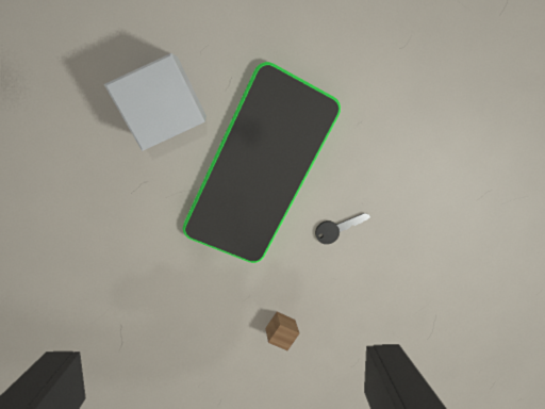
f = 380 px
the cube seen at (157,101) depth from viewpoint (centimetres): 22.3
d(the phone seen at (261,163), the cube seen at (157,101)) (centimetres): 8.7
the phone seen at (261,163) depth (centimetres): 27.8
